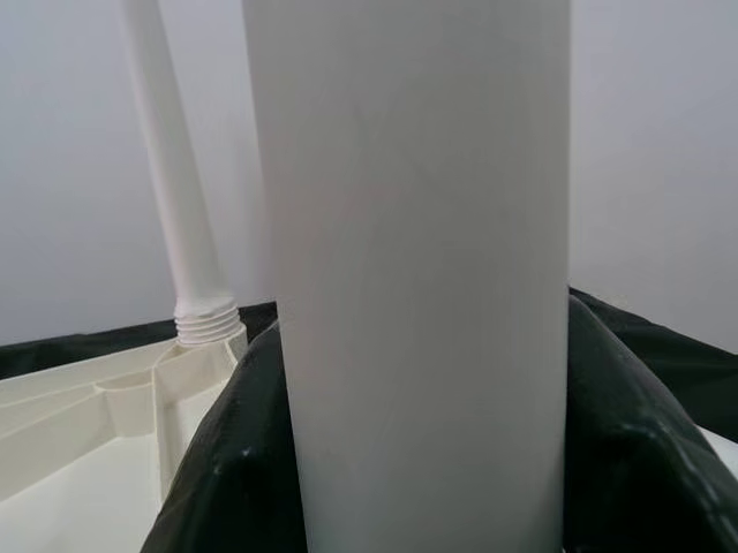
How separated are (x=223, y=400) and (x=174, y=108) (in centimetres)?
29.9

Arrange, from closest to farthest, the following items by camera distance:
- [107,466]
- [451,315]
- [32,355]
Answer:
[451,315], [107,466], [32,355]

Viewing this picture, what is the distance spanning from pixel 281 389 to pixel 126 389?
28.8 cm

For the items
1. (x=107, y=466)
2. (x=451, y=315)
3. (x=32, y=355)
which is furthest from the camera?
(x=32, y=355)

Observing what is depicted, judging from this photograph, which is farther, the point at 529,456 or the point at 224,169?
the point at 224,169

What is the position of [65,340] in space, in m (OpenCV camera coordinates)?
(-0.288, 0.066, 0.440)

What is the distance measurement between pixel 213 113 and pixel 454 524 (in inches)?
21.54

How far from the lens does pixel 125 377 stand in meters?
0.315

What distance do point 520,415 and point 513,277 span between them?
1.7 cm

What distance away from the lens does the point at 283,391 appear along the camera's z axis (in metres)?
0.063

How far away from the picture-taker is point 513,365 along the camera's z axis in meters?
0.055

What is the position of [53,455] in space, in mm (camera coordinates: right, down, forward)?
(-178, 104, 261)

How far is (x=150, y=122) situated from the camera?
0.997 ft

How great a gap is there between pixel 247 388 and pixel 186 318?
30.5 centimetres

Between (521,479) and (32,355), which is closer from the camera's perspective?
(521,479)

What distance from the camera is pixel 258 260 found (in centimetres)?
55.7

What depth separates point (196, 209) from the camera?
0.338 m

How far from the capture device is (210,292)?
34.5cm

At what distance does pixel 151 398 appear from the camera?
304 mm

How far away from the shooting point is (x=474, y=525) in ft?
0.187

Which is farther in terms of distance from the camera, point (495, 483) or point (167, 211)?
point (167, 211)

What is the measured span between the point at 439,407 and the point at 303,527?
2.6 centimetres

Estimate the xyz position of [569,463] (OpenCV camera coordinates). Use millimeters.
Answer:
(25, 24, 59)
